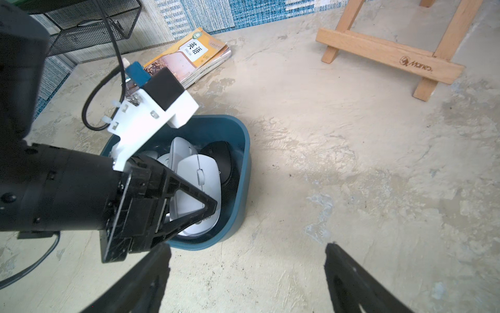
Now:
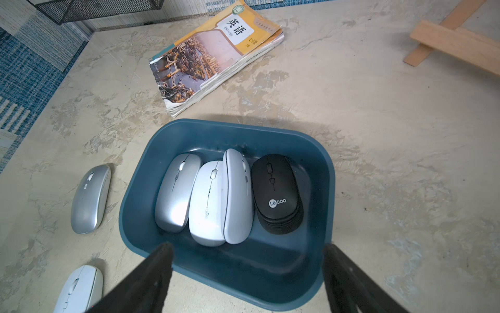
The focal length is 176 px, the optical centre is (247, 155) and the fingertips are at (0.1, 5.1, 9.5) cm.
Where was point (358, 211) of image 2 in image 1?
[285, 178]
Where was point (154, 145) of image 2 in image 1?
[111, 145]
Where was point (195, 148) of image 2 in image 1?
[154, 146]
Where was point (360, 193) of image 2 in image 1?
[287, 163]
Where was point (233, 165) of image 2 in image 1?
[179, 150]
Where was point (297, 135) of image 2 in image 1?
[225, 118]
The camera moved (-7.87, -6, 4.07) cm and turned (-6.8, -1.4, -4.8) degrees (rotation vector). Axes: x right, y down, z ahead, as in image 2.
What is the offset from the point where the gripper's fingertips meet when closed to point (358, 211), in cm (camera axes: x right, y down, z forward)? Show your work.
Same point in image 1: (285, 178)
Lens distortion: small
Corrected for the turn = (285, 178) rotated by (6.8, 1.4, 4.8) degrees = (288, 160)
Shift in x = 288 − 358 = -70 px
Pixels from centre = 288 − 247 = 41 px
Depth = (focal length × move right − pixels from centre × move ahead) / shift = (176 × (-7.87) − 41 × 4.07) / (-70) = (-1385.12 − 166.87) / (-70) = -1551.99 / (-70) = 22.2 cm
Right of the camera ≈ 14.1 cm
Down from the camera ≈ 6.7 cm
Offset = (right, down, depth) − fingertips = (14.1, 6.7, 22.2) − (0.1, 5.1, 9.5) = (14.0, 1.6, 12.7) cm
Between the fingers? no
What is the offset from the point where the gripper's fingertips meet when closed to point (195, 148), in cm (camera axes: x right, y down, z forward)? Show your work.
Same point in image 1: (154, 146)
Lens distortion: small
Corrected for the turn = (154, 146) rotated by (6.8, 1.4, 4.8) degrees = (160, 117)
Shift in x = 160 − 195 = -35 px
Pixels from centre = 160 − 247 = -87 px
Depth = (focal length × move right − pixels from centre × move ahead) / shift = (176 × (-7.87) − (-87) × 4.07) / (-35) = (-1385.12 − (-354.09)) / (-35) = -1031.03 / (-35) = 29.5 cm
Right of the camera ≈ -8.7 cm
Down from the camera ≈ -1.0 cm
Offset = (right, down, depth) − fingertips = (-8.7, -1.0, 29.5) − (0.1, 5.1, 9.5) = (-8.8, -6.1, 20.0) cm
Between the fingers? no
